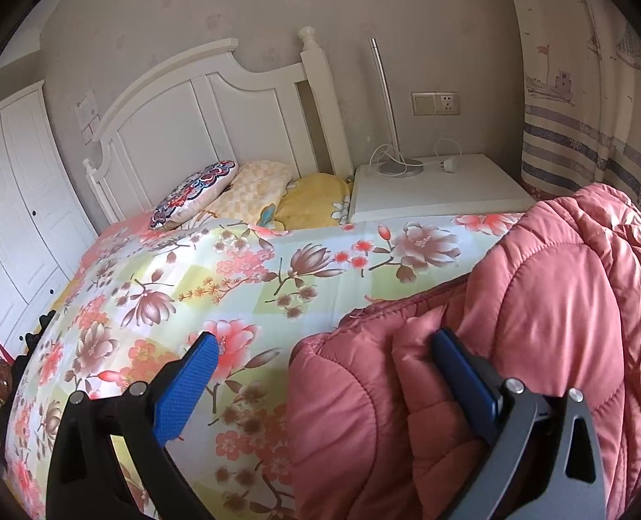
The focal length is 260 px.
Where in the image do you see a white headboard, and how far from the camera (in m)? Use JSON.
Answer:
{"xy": [226, 104], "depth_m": 0.825}

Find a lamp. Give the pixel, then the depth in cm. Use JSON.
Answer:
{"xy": [388, 104], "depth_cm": 73.4}

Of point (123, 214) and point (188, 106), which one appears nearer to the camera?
point (188, 106)

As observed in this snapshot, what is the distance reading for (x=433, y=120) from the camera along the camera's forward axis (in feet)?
2.56

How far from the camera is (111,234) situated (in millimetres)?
1084

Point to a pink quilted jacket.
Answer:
[556,313]

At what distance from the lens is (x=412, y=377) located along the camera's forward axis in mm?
93

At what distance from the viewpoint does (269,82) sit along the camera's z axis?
760 mm

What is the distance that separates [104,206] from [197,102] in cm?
103.4

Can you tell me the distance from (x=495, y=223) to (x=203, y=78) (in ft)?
3.53

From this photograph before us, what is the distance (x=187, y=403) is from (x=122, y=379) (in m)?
0.20

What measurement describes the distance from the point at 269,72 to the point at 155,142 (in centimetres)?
63.9

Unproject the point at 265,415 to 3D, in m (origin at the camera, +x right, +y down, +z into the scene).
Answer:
(-0.042, 0.118, 0.167)

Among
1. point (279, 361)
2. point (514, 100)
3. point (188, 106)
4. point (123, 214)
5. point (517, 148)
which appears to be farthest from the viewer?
point (123, 214)

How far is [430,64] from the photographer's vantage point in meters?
0.65

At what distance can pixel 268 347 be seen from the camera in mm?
218

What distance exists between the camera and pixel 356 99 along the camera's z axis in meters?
0.79

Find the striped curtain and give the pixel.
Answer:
[585,112]

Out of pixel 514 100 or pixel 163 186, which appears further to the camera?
pixel 163 186

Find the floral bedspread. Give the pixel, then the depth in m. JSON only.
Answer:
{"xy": [200, 271], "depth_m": 0.303}

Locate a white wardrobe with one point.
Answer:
(25, 196)

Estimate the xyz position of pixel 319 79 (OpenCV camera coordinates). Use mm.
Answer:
(-5, -615, 728)

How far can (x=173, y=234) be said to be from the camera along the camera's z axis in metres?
0.36
